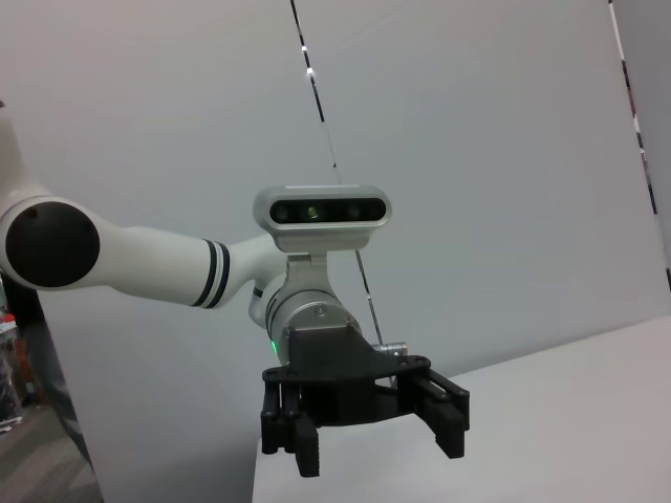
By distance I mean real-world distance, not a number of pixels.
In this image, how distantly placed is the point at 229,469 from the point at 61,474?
5.054 ft

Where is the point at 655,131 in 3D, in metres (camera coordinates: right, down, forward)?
(0.397, -0.155, 0.813)

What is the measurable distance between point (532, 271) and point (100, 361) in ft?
1.89

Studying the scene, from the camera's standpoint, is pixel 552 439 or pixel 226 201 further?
pixel 226 201

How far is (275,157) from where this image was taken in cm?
82.0

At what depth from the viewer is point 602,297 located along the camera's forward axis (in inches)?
34.27

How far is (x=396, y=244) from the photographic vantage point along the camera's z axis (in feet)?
2.78

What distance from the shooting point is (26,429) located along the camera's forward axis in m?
2.76

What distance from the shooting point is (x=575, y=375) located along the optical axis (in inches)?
29.67

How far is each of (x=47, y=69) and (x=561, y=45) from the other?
0.65m

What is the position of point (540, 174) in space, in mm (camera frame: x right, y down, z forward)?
(264, -105, 850)

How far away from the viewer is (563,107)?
0.84m

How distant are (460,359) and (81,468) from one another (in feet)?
5.56

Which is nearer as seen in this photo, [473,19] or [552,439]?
[552,439]

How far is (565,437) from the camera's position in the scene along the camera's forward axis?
0.61 metres

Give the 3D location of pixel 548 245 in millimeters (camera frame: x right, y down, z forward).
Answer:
(278, -10, 860)

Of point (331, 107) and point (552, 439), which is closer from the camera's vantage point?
point (552, 439)

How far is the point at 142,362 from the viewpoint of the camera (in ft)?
2.67

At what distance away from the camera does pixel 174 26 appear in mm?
797

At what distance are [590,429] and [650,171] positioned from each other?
1.314 ft

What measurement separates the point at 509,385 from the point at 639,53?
0.44 m
